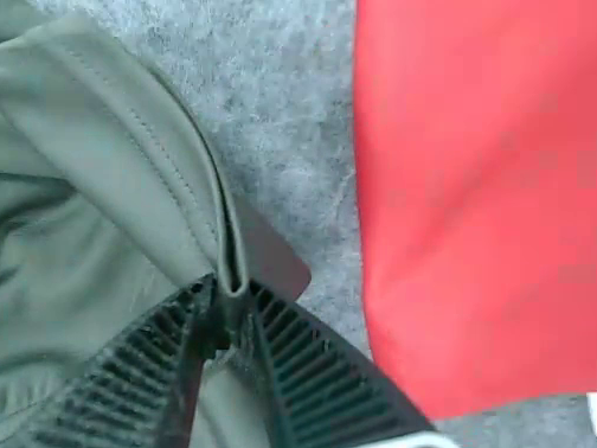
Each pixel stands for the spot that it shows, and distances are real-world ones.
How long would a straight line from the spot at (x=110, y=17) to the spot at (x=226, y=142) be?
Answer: Somewhere around 6 cm.
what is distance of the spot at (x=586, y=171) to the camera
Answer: It's roughly 19 cm from the lens.
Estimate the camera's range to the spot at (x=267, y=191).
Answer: That's 21 cm.
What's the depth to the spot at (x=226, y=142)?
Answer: It's 21 cm away.
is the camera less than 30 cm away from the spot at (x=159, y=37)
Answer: Yes
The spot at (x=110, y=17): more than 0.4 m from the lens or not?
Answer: No
